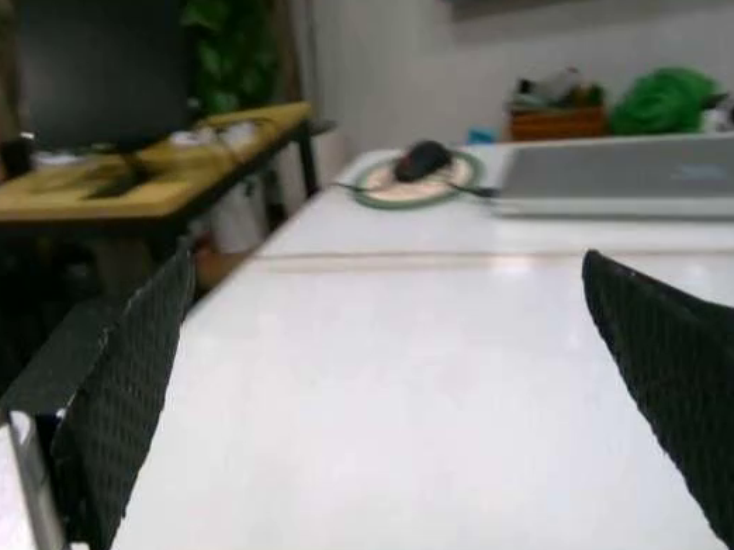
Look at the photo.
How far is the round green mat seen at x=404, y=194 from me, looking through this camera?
27.6 in
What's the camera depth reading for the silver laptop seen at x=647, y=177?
22.2 in
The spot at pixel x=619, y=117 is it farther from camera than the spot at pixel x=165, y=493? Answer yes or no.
Yes
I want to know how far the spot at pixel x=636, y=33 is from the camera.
81.9 in
